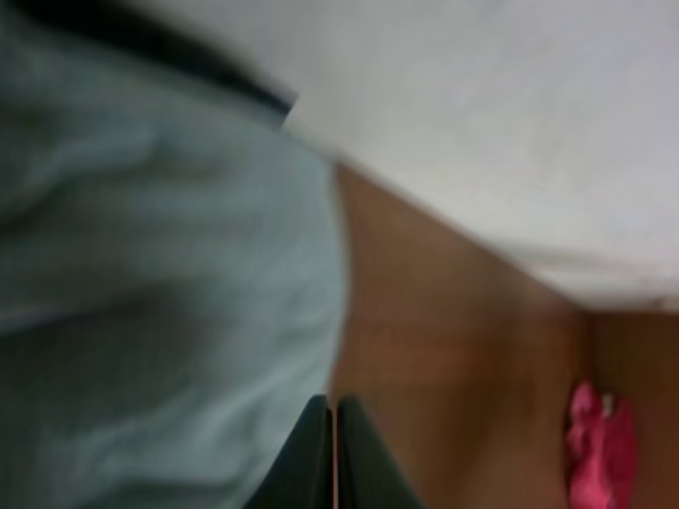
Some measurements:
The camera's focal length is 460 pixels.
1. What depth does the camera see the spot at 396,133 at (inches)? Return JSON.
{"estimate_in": 11.1}
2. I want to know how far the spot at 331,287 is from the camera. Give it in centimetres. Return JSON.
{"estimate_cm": 29.0}
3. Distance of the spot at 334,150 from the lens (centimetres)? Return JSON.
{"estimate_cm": 30.7}
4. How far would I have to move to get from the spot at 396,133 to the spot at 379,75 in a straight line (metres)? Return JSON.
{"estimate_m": 0.062}
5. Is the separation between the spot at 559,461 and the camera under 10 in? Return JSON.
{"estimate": false}
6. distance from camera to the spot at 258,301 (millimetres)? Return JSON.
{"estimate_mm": 239}
